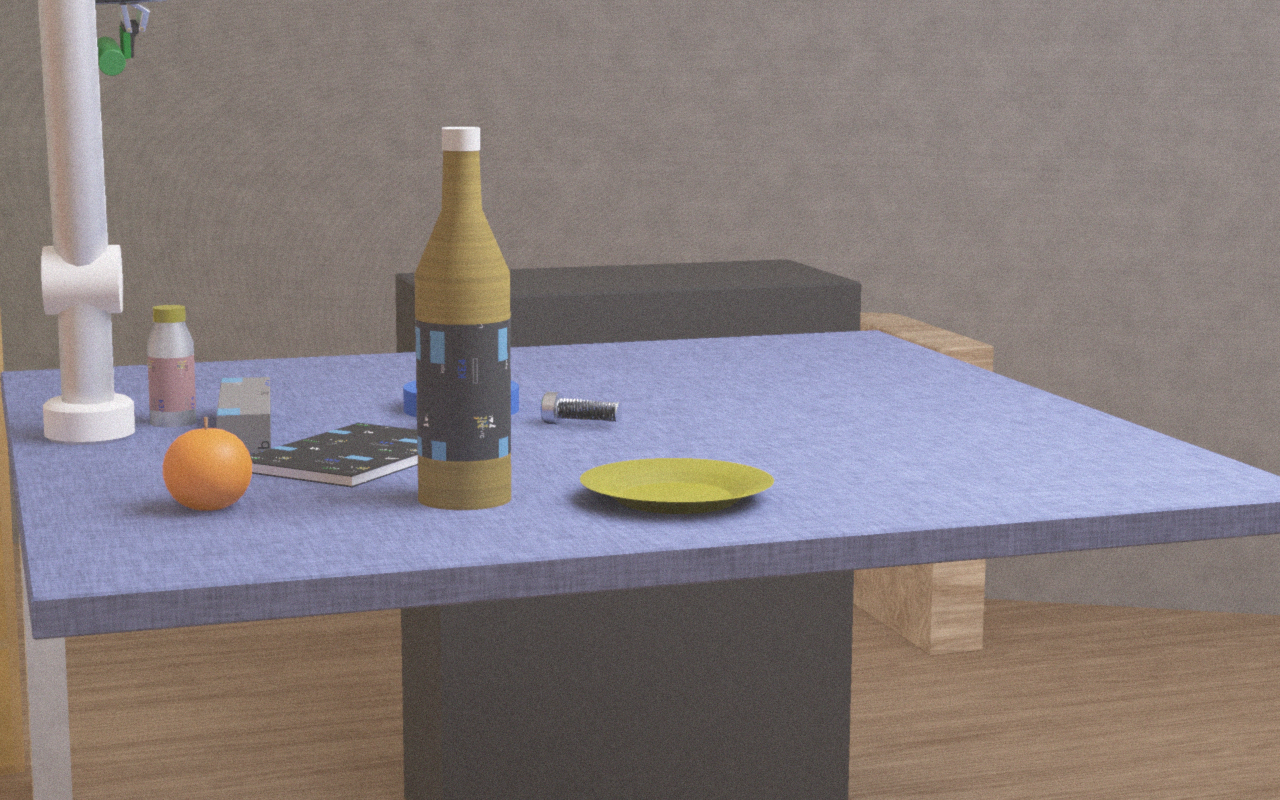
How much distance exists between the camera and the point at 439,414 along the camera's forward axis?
1.657 meters

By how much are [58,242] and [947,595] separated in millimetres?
2764

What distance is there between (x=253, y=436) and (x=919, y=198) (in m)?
2.960

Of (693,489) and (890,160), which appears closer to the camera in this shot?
(693,489)

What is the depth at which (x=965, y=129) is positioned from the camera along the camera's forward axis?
4.578 meters

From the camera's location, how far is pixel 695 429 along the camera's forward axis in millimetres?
1985

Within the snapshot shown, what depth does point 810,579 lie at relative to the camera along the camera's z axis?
3378 mm

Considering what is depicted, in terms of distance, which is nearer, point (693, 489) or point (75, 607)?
point (75, 607)

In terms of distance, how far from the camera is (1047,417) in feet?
6.728

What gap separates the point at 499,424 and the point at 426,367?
74 mm

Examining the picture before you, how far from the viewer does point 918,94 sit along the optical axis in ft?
15.036

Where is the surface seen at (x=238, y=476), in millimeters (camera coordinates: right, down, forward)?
(-316, 60, 1643)

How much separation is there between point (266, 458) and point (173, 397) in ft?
0.706

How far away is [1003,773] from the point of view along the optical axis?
3689mm

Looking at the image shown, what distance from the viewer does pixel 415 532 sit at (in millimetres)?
1598

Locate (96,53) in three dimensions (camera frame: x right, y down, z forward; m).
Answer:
(-0.479, -0.305, 1.840)

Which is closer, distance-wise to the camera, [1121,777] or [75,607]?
[75,607]
